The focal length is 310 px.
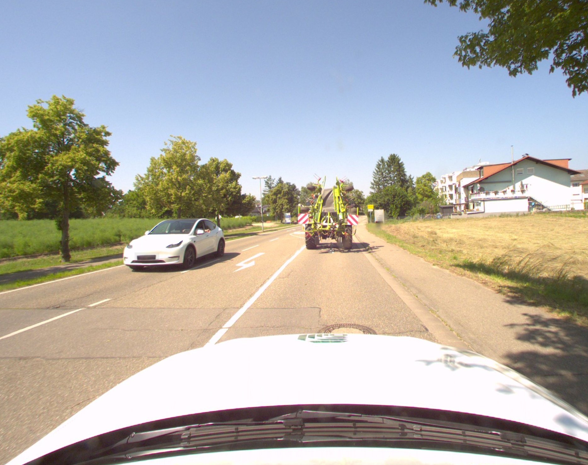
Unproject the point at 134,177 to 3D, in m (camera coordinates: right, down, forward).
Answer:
(-11.93, -4.12, 24.03)

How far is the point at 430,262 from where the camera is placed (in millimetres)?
9322

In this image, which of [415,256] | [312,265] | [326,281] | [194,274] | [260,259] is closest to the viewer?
[326,281]

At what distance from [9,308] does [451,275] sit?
9180mm

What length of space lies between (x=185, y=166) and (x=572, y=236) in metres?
30.4

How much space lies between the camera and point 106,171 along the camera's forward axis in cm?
1758

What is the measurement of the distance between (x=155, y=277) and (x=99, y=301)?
2.29m

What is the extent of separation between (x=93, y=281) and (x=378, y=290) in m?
7.41

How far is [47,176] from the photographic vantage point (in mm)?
15292

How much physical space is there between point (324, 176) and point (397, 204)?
135 ft

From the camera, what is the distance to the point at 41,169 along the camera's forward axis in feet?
51.9

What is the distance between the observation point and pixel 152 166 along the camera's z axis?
969 inches

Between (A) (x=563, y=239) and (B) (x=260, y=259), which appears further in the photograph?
(A) (x=563, y=239)

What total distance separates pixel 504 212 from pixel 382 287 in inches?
1885

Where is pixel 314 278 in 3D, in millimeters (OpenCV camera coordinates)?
(560, 1152, 7896)

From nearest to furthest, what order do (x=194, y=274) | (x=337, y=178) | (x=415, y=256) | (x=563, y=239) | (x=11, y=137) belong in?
1. (x=194, y=274)
2. (x=415, y=256)
3. (x=337, y=178)
4. (x=11, y=137)
5. (x=563, y=239)

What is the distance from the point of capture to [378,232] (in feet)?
84.6

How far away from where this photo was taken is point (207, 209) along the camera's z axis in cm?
2861

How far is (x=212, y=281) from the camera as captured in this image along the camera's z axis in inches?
317

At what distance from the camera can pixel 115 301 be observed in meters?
6.33

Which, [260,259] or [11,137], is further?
[11,137]

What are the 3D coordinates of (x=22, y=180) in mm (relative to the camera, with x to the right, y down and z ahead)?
(-12383, -2386, 15090)
